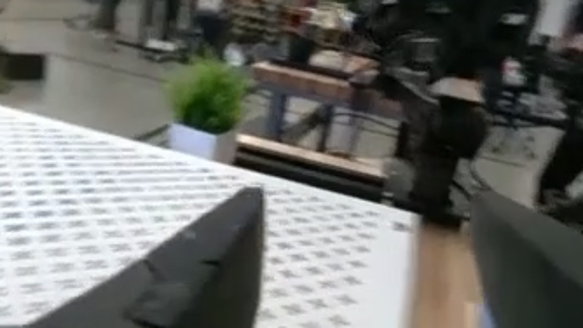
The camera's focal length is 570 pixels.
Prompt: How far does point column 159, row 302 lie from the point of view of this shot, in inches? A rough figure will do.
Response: It's roughly 3 inches from the lens.

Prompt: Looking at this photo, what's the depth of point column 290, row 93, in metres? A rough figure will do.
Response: The camera is 1.85 metres from point column 290, row 93.

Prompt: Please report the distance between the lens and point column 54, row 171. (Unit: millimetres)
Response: Its depth is about 282 millimetres.

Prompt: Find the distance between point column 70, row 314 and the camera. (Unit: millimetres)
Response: It's roughly 64 millimetres from the lens.

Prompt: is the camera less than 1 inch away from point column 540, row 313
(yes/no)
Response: no

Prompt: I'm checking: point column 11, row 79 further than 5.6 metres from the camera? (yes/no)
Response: no

